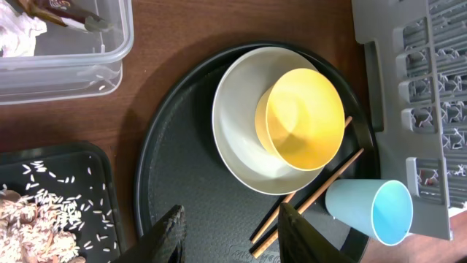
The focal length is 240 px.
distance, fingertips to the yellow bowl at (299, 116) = 10.3 inches
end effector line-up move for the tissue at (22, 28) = left by 7.1 inches, up by 2.5 inches
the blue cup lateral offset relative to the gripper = right by 6.4 inches
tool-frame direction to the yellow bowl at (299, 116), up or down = down
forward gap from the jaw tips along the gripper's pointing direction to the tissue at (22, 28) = 5.9 inches
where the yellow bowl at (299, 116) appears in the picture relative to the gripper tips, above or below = above
